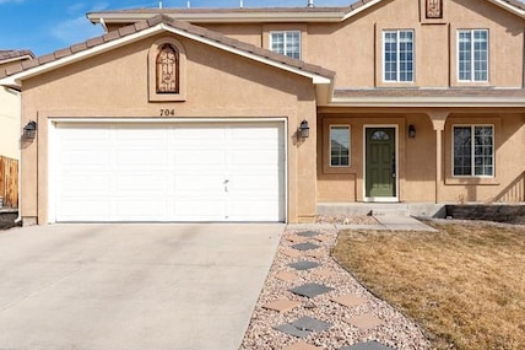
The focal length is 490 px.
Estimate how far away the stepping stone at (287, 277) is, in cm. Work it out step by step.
Opposite edges: (275, 273), (297, 279)
Real size ≈ 30.9 cm
Size in pixels = √((297 - 275)² + (279 - 273)²) = 23 px
Depth = focal length · real size / size in pixels = 490 · 30.9 / 23 = 658.3 cm
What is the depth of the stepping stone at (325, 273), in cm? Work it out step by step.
Opposite edges: (310, 273), (336, 274)
Real size ≈ 37.2 cm
Size in pixels = √((336 - 310)² + (274 - 273)²) = 26 px
Depth = focal length · real size / size in pixels = 490 · 37.2 / 26 = 701.1 cm
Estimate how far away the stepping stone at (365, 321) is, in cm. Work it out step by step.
Opposite edges: (346, 322), (381, 322)
Real size ≈ 35.6 cm
Size in pixels = 381 - 346 = 35 px
Depth = focal length · real size / size in pixels = 490 · 35.6 / 35 = 498.4 cm
